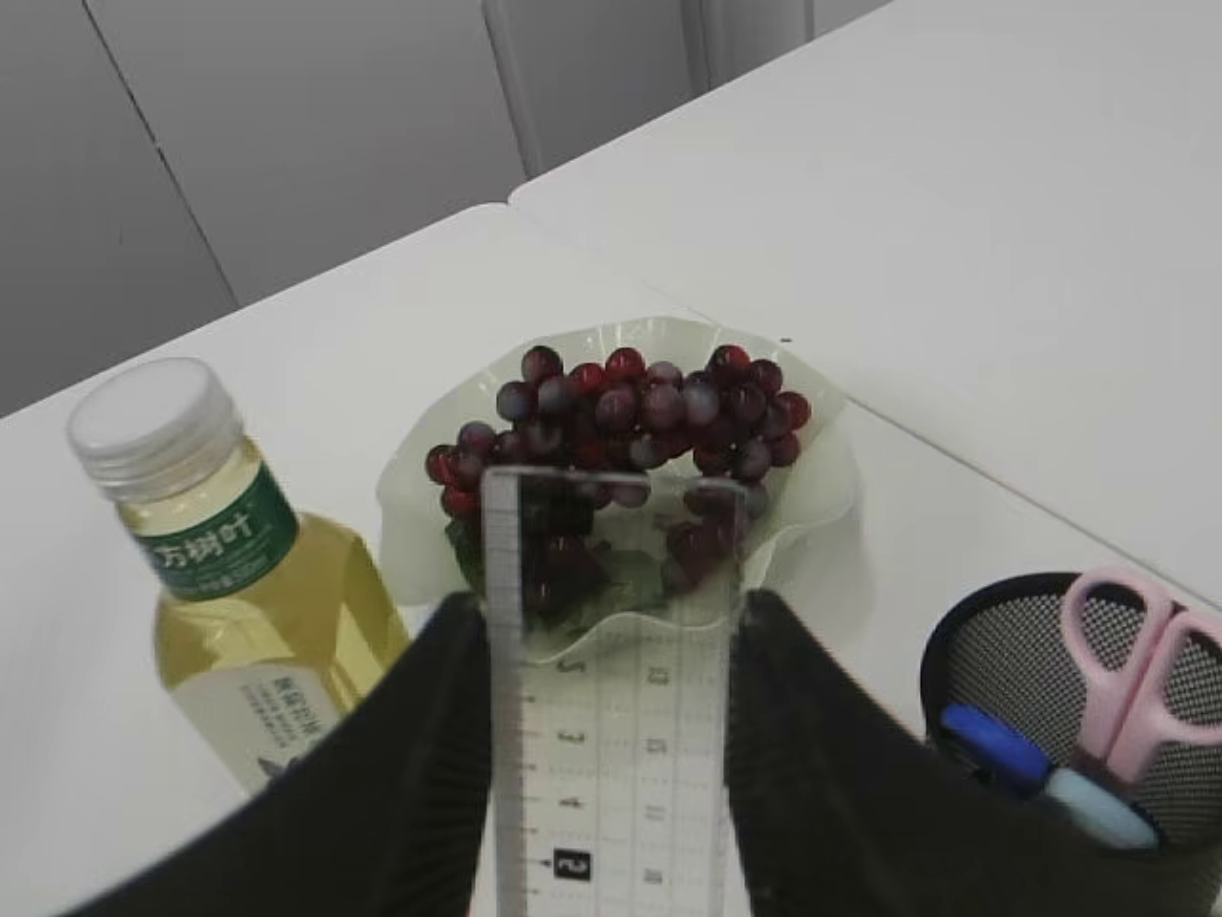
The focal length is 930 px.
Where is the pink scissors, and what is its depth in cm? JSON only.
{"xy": [1127, 717], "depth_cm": 25.4}
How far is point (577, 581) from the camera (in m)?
0.110
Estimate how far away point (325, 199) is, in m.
1.217
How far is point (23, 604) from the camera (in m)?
0.517
